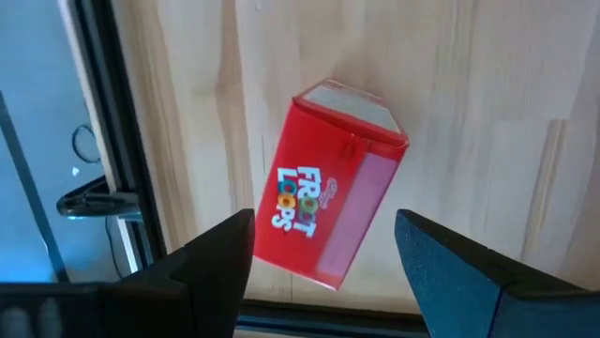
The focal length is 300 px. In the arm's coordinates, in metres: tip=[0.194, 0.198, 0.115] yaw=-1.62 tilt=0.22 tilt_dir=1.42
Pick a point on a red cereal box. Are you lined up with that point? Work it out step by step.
Red cereal box: pixel (328, 201)
Going straight down, the gripper lands at: (330, 222)
Gap right in the picture ~ 0.000 m
Gap up in the picture ~ 0.009 m
Picture right, in the arm's axes = (cos(yaw), sin(yaw)) = (cos(-1.62), sin(-1.62)) = (-0.049, -0.999)
Picture up, in the arm's axes = (-sin(yaw), cos(yaw)) = (0.999, -0.049)
Move = gap right * picture right + gap up * picture up = 0.000 * (-0.049, -0.999) + 0.009 * (0.999, -0.049) = (0.009, 0.000) m
Goal = tip + move = (0.194, 0.198) + (0.009, 0.000) = (0.203, 0.198) m
Length of the move = sqrt(0.009**2 + 0.000**2) = 0.009 m
Lined up (within 0.02 m)? 0.009 < 0.02, so yes
